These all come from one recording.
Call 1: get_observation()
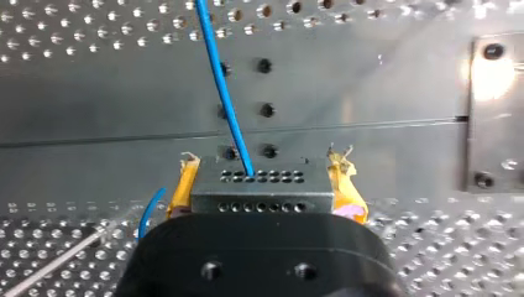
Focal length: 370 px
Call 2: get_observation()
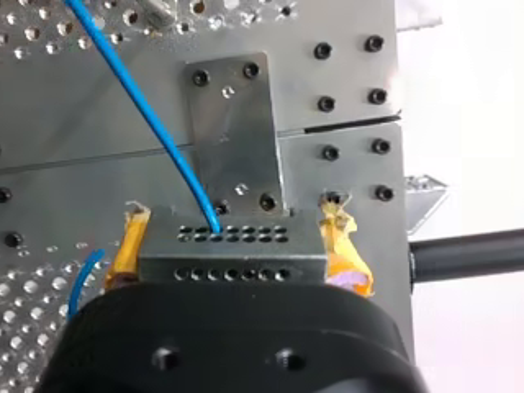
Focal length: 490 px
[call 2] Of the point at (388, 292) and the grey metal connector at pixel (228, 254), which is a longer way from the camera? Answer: The point at (388, 292)
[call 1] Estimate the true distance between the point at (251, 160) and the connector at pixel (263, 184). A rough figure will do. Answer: Approximately 7 inches
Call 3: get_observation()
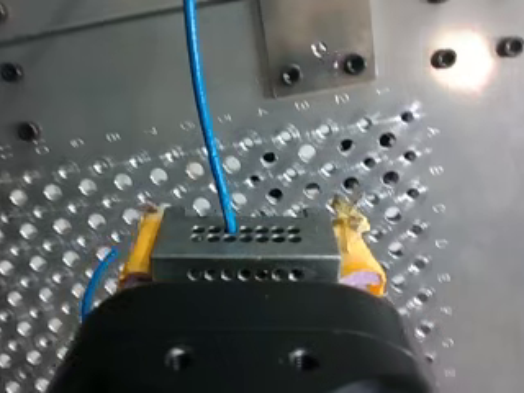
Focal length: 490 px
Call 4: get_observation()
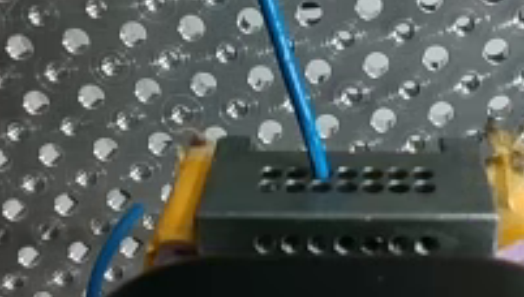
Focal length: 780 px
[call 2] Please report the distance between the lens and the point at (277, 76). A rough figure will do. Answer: Approximately 13 inches
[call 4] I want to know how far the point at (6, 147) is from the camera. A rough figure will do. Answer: Approximately 13 inches
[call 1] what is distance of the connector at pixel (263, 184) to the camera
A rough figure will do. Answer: Approximately 4 inches
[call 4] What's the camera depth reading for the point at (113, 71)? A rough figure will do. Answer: Approximately 12 inches
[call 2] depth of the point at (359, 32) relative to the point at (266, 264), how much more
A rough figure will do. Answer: Approximately 8 inches
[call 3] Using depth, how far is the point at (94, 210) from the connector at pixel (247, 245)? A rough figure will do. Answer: Approximately 8 inches
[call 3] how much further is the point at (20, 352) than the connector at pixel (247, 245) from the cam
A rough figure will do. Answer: Approximately 8 inches
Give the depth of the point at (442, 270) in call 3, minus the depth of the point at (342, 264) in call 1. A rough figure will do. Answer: 8 inches
